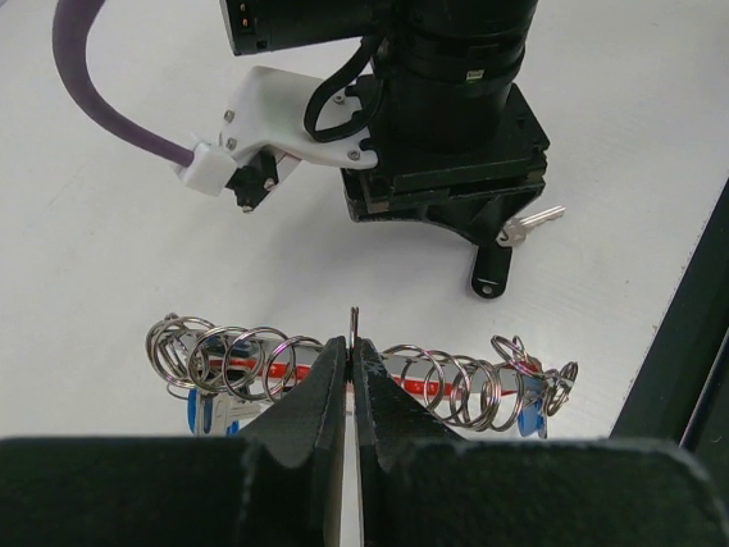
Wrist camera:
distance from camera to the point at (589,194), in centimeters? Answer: 33.2 cm.
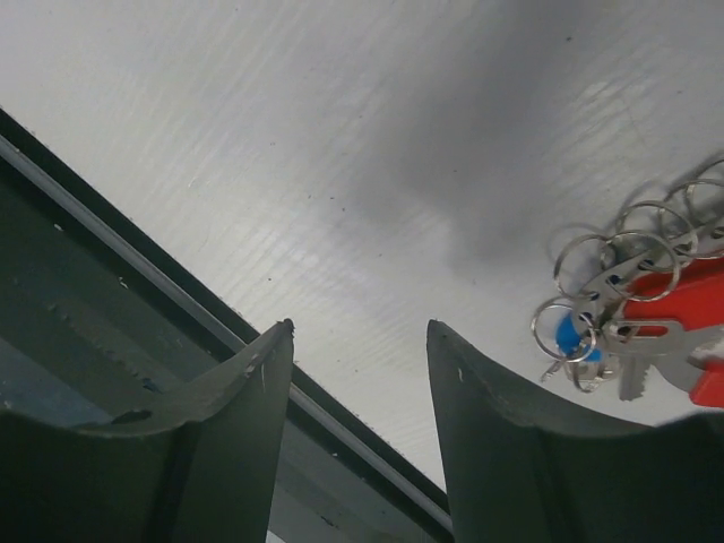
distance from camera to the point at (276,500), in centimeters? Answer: 31.1 cm.
